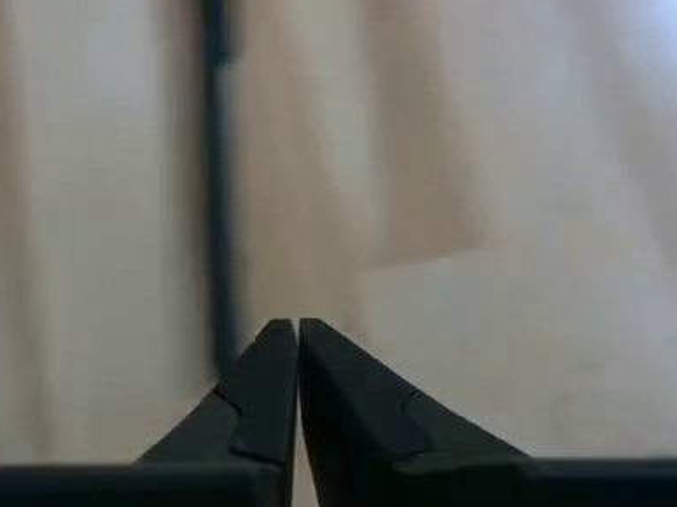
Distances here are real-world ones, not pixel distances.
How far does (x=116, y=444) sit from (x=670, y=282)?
16.4cm

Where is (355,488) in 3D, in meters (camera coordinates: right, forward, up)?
(0.002, 0.071, -0.029)

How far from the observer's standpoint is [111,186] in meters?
0.156

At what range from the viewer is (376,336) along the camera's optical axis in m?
0.160

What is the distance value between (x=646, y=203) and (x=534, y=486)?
17.3 cm

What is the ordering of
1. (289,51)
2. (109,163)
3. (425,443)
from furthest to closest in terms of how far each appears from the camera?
(289,51) > (109,163) > (425,443)

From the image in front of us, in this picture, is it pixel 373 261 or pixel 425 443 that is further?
pixel 373 261

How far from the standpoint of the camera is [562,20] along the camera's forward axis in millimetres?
199

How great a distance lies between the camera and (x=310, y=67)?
17.8 centimetres

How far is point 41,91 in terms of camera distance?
6.25 inches

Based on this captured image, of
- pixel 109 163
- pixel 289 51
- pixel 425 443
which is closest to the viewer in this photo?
pixel 425 443

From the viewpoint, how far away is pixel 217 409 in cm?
6.8

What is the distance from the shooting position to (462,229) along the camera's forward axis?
0.568ft

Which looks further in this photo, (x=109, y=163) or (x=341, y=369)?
(x=109, y=163)

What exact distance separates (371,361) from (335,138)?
0.100m

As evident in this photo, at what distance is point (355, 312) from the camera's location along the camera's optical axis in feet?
0.526

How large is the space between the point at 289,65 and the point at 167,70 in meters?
0.038

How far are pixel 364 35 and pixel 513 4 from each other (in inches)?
2.07

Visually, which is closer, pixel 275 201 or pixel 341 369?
pixel 341 369

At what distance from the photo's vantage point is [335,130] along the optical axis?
174 millimetres

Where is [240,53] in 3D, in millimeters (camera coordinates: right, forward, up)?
(-31, 174, 62)

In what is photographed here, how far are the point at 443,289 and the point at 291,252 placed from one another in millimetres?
44

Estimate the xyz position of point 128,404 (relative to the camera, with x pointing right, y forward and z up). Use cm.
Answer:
(-5.5, 14.2, -4.0)
